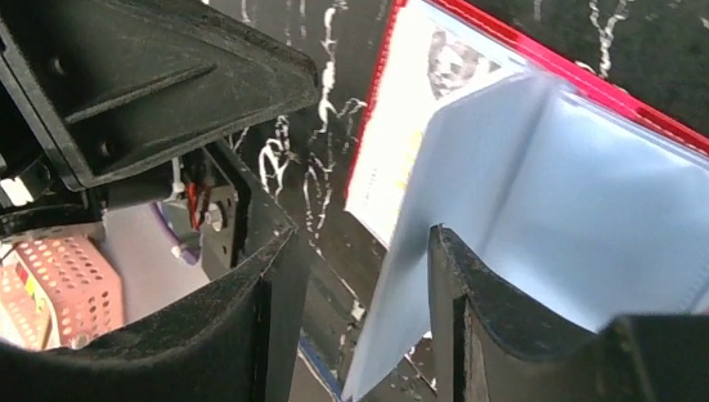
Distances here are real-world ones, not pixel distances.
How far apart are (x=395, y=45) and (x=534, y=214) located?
8.0 cm

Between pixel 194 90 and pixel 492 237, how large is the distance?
109mm

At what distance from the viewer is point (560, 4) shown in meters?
0.152

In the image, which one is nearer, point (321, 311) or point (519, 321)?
point (519, 321)

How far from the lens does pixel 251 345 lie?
8.9 centimetres

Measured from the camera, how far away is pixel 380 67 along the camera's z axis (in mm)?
222

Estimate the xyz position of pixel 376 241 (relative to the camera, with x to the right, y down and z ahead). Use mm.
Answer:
(10, 18, 250)

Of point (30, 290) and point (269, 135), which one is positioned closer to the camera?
point (269, 135)

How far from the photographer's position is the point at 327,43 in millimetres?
249

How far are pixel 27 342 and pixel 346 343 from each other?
71.7cm

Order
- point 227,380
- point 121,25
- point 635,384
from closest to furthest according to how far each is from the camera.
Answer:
point 635,384 → point 227,380 → point 121,25

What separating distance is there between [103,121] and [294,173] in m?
0.122

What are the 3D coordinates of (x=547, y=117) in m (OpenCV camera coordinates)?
(0.054, -0.023, 0.152)

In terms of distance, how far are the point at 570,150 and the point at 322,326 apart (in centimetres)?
19.9

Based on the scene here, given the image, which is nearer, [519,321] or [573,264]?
[519,321]

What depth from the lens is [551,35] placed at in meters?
0.157

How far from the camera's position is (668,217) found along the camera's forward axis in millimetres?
130

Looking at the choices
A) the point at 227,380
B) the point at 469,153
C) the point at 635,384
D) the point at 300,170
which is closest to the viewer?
the point at 635,384

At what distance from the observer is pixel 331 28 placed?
0.244 m

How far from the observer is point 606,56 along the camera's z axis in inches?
5.69

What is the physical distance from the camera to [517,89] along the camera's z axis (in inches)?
5.70

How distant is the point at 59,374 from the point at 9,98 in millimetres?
165

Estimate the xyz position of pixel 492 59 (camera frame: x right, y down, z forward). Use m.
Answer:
(0.042, -0.043, 0.165)
